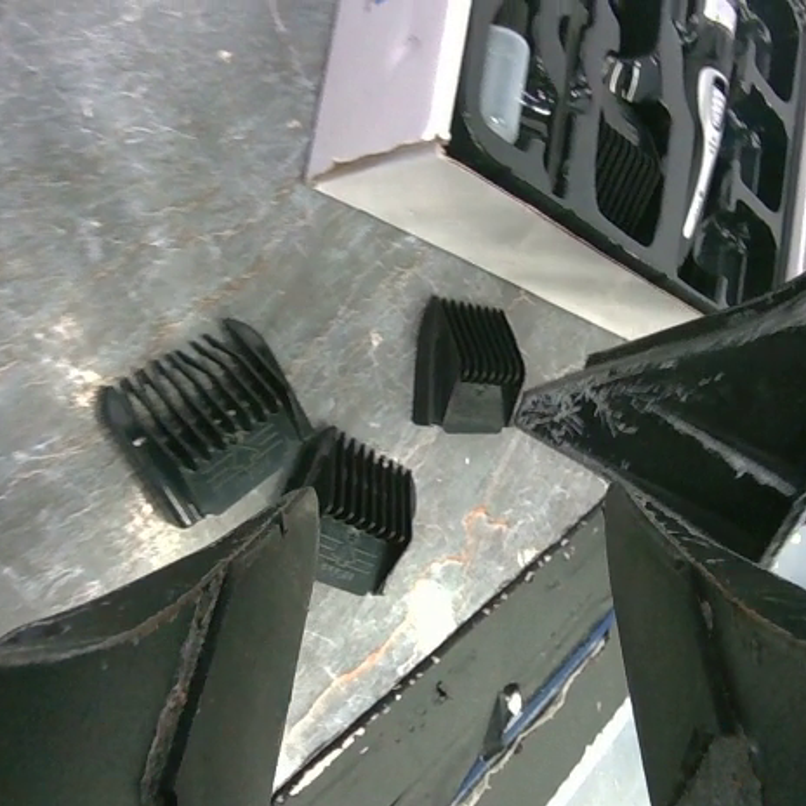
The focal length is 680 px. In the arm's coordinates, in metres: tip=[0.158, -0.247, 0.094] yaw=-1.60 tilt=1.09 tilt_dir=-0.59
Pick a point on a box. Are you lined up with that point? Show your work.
Box: at (407, 151)
Spot straight below the gripper: (277, 476)
Error right in the picture ≈ 0.013 m
Error up in the picture ≈ 0.088 m
Picture right, in the arm's axes = (cos(yaw), sin(yaw)) = (cos(-1.60), sin(-1.60)) = (-0.029, -1.000)
Picture up, in the arm's axes = (-sin(yaw), cos(yaw)) = (1.000, -0.029)
Move = error right · picture right + error up · picture up = 0.013 · (-0.029, -1.000) + 0.088 · (1.000, -0.029) = (0.088, -0.016) m
New position = tip + move = (0.158, -0.247) + (0.088, -0.016) = (0.246, -0.263) m
Distance to move = √(0.088² + (-0.016)²) = 0.089 m
Lined up (within 0.02 m)? 0.089 ≥ 0.02, so no
